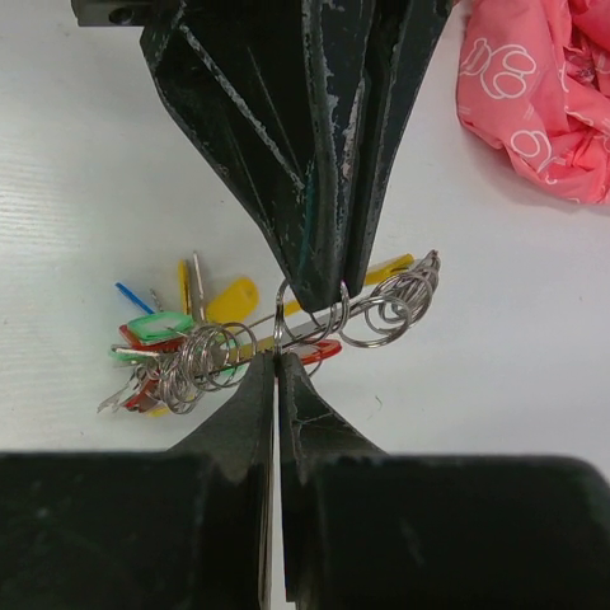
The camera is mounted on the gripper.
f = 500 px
Should the hand be moved left or right to match up with the pink cloth near x=577, y=85? Reply in plain English.
Horizontally, the pink cloth near x=577, y=85 is offset from the gripper to the right.
How much approach distance remains between the fingertips and the pink cloth near x=577, y=85? Reply in plain English.
Depth-wise, along the approach, the pink cloth near x=577, y=85 lies in front of the fingers by 33.2 cm.
